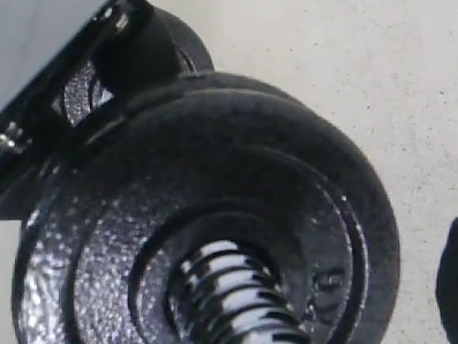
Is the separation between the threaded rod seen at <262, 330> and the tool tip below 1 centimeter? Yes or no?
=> No
